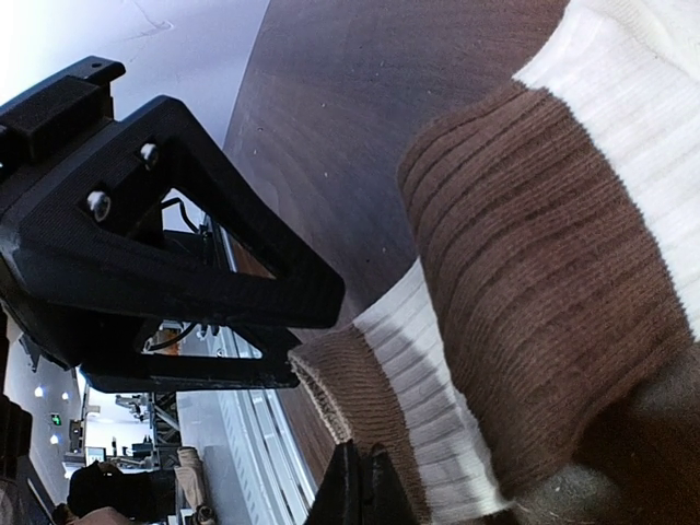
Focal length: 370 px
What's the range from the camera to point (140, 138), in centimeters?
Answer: 8.0 cm
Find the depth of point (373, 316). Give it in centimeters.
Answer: 12.1 cm
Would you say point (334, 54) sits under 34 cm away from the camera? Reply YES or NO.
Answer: YES
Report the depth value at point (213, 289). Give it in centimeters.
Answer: 7.7 cm
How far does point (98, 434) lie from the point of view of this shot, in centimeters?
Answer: 265.4 cm
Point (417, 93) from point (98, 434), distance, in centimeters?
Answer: 390.8 cm
